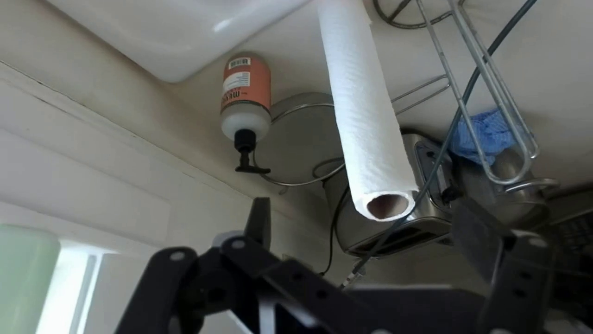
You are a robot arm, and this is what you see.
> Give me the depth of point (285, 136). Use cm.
60.2
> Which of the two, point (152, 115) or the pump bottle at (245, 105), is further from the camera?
point (152, 115)
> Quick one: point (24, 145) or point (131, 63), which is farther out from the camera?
point (131, 63)
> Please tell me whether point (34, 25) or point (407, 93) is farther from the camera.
point (407, 93)
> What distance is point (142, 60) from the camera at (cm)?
45.4
